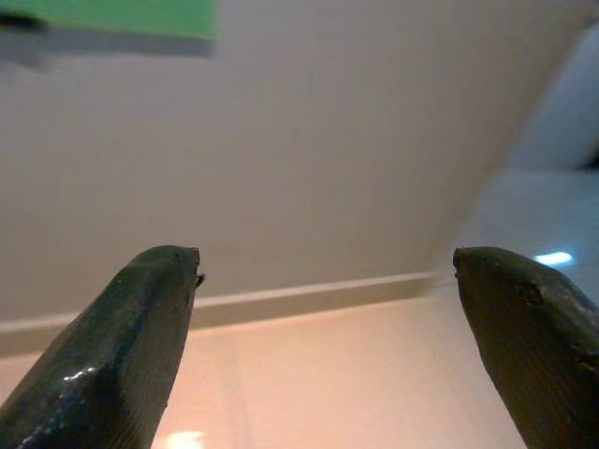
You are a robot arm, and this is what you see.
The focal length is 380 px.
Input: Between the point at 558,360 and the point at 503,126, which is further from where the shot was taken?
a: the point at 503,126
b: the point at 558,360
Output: a
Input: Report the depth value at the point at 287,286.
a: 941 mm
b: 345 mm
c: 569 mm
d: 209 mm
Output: a
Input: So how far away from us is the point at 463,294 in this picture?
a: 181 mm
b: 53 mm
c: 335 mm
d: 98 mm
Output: d
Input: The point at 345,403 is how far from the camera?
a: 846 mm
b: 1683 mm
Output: a
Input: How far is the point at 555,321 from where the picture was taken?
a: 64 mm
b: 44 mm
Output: a
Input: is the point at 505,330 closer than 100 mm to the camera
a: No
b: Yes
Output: b
